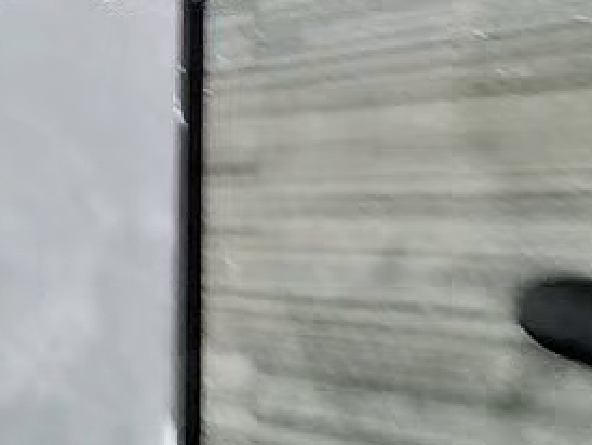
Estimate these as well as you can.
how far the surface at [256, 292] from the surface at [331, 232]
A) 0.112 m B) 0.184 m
A
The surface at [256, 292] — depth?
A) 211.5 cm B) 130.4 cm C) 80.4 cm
C
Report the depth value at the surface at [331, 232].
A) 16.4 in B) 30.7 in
B
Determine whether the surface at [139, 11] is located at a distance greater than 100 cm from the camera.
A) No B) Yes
A
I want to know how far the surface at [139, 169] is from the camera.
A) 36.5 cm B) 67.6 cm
B
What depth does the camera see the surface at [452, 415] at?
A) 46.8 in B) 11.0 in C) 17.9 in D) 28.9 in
D
